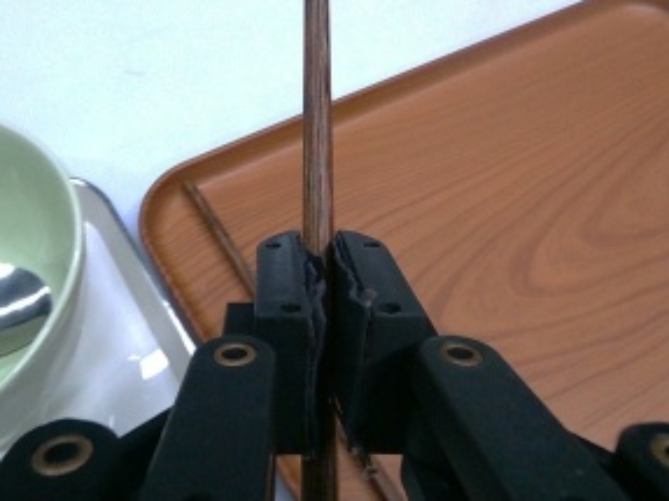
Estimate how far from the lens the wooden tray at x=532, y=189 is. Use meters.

0.256 m

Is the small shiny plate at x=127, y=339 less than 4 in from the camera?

No

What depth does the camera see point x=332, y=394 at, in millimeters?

92 mm

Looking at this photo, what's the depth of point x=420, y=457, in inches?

3.0 in

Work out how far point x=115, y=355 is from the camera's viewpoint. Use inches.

7.0 in

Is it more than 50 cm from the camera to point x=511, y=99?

No

